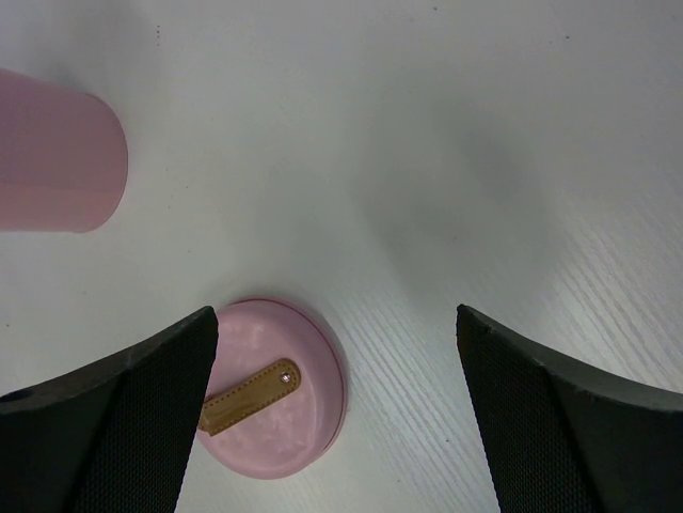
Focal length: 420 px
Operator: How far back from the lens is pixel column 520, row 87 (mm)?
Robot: Approximately 199 millimetres.
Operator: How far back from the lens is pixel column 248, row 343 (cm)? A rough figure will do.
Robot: Approximately 24 centimetres.
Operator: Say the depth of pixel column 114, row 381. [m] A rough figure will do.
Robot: Approximately 0.08 metres.
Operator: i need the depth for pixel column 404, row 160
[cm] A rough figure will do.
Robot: Approximately 22 centimetres.
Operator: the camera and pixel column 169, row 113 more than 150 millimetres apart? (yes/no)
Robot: Yes.
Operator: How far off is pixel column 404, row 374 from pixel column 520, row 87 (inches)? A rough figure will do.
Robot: Approximately 6 inches.
